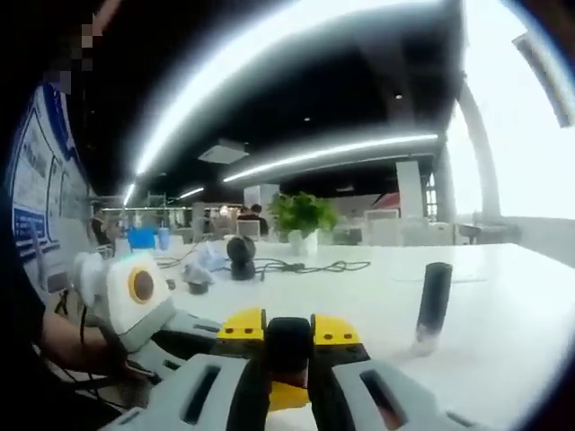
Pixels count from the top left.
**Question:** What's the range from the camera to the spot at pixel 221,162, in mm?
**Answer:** 4027 mm

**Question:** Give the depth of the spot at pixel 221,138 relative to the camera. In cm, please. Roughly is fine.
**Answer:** 318 cm

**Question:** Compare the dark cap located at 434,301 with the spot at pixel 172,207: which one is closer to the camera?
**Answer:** the dark cap located at 434,301

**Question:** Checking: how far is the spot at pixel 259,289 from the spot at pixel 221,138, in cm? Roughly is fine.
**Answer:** 349 cm

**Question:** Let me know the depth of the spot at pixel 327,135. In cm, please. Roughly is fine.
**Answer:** 336 cm

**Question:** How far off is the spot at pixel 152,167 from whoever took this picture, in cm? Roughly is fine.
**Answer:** 364 cm

